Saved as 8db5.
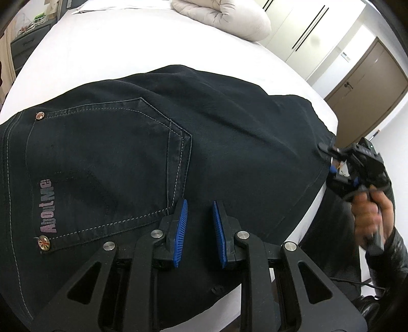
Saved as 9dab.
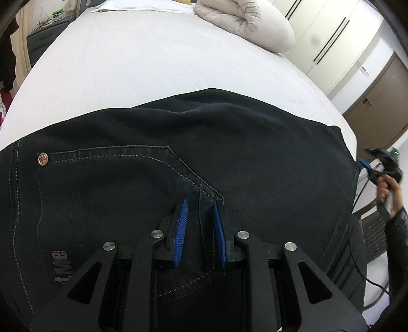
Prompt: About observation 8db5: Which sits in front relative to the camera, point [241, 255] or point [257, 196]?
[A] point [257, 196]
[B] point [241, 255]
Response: B

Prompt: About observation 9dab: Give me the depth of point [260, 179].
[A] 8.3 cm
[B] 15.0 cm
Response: B

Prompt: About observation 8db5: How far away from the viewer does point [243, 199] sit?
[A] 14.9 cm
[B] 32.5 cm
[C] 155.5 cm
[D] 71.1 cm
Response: A

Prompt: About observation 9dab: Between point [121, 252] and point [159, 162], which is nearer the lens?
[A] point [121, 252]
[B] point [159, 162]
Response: A

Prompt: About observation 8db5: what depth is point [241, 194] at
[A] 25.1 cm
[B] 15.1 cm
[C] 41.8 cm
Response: B

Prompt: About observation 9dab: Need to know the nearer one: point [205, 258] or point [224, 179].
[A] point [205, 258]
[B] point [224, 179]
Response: A

